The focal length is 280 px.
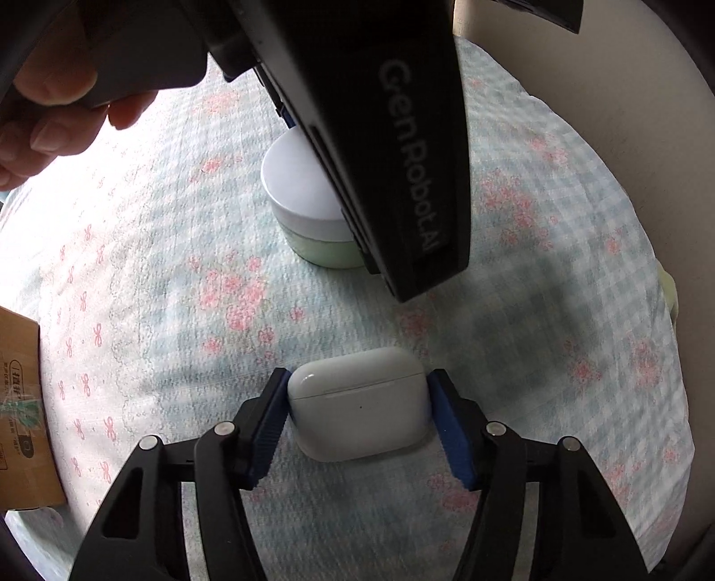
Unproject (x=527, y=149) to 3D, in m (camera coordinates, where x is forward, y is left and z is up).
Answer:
(0.167, -0.141, 0.123)

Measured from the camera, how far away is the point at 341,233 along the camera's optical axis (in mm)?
103

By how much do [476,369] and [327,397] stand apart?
7.2 cm

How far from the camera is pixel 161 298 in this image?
0.419ft

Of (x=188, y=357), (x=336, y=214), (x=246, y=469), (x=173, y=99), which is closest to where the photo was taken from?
(x=246, y=469)

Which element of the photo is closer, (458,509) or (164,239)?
(458,509)

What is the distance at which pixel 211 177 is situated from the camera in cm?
15.3

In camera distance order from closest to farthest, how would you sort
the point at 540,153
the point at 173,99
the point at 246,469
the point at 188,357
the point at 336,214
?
1. the point at 246,469
2. the point at 336,214
3. the point at 188,357
4. the point at 540,153
5. the point at 173,99

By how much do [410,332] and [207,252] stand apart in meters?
0.12

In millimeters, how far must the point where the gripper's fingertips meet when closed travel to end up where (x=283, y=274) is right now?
61

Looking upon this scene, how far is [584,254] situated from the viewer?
0.458 feet

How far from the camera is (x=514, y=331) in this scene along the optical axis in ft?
0.41

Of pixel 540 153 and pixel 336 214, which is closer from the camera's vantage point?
pixel 336 214

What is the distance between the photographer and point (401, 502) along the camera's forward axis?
0.331 ft

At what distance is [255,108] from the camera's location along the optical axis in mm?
177

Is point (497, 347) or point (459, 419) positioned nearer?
point (459, 419)

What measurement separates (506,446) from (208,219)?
180mm

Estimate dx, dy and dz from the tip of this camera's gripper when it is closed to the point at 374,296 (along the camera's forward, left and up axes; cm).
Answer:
(0.1, -0.8, 3.8)

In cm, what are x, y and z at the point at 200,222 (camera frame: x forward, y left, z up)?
(14.2, 9.5, 4.7)

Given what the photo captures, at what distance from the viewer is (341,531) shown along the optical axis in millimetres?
95

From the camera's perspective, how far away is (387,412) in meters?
0.10

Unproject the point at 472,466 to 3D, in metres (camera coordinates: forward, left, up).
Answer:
(0.061, -0.033, -0.047)

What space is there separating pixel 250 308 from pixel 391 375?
74mm

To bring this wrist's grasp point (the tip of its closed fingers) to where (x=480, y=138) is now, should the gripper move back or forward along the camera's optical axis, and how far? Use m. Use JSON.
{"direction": "forward", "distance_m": 0.038}

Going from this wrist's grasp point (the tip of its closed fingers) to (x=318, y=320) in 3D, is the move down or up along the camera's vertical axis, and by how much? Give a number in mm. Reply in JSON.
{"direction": "up", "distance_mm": 27}

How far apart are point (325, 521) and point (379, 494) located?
0.03m

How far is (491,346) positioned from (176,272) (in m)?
0.18
